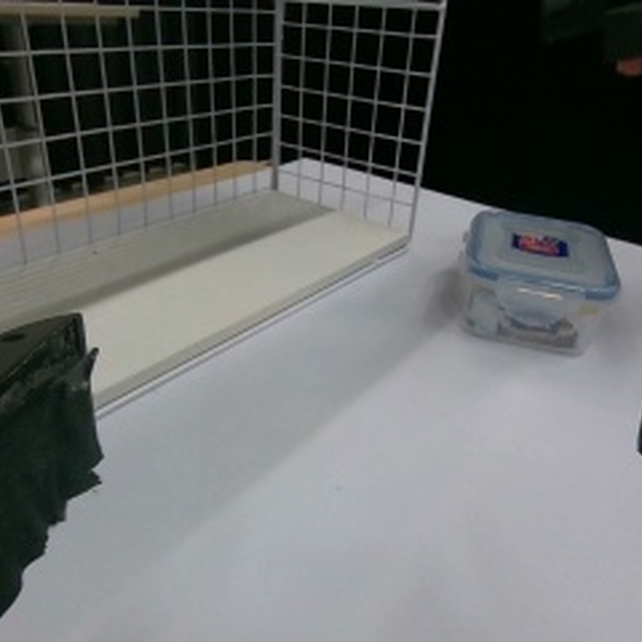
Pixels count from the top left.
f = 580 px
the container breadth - 0.088 m.
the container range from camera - 0.348 m.
